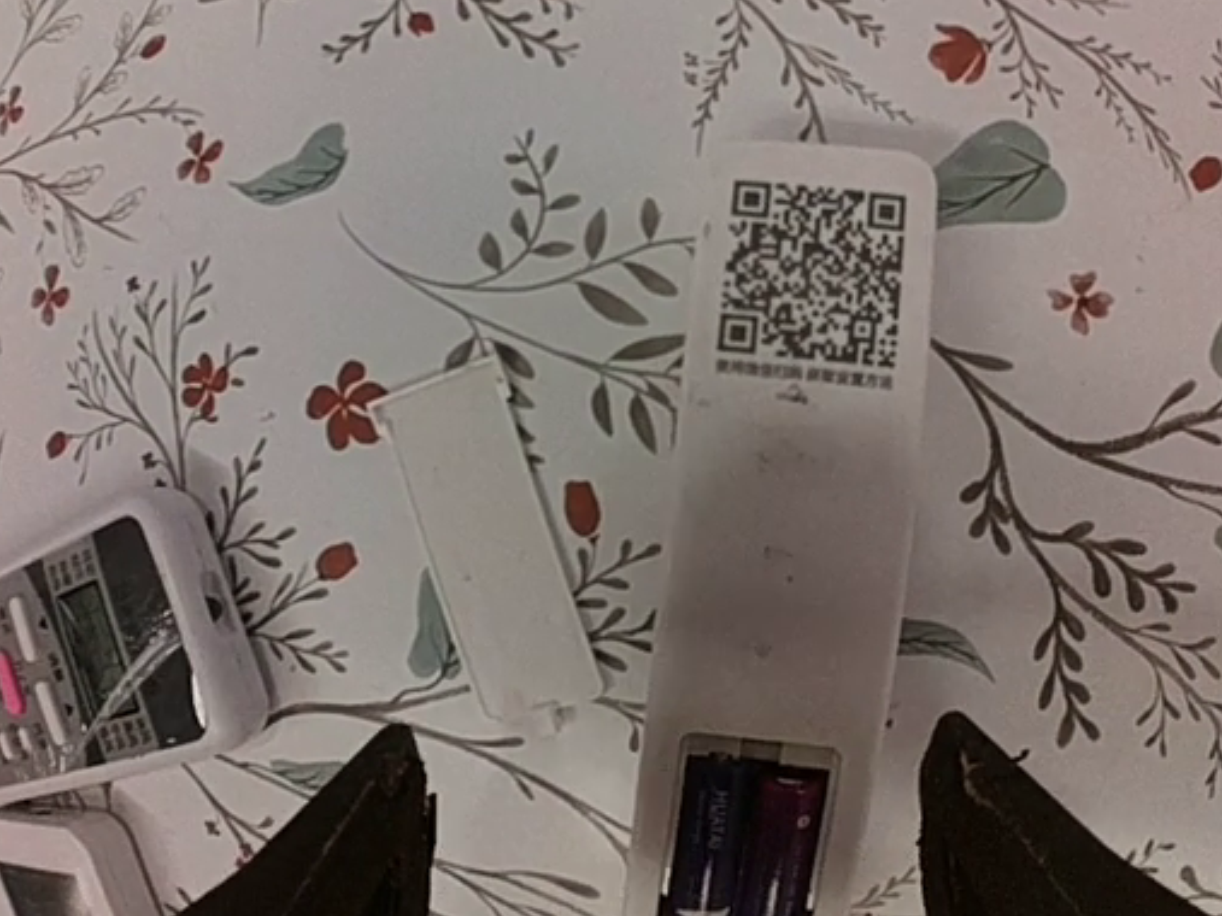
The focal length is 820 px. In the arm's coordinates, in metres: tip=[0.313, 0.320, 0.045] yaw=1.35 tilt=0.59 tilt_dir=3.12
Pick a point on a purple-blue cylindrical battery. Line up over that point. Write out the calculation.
Purple-blue cylindrical battery: pixel (789, 794)
Where the gripper would land: (687, 720)
Offset right in the image ≈ 0.015 m
Offset up in the image ≈ -0.012 m
Image right, in the arm's axes = (cos(yaw), sin(yaw)) = (cos(1.35), sin(1.35)) = (0.219, 0.976)
Image up, in the arm's axes = (-sin(yaw), cos(yaw)) = (-0.976, 0.219)
Move = offset right · image right + offset up · image up = 0.015 · (0.219, 0.976) + (-0.012) · (-0.976, 0.219) = (0.015, 0.012) m
Target = tip + move = (0.313, 0.320) + (0.015, 0.012) = (0.328, 0.332) m
Length of the move = √(0.015² + 0.012²) = 0.019 m
Already lined up (within 0.02 m)? 0.019 < 0.02, so yes
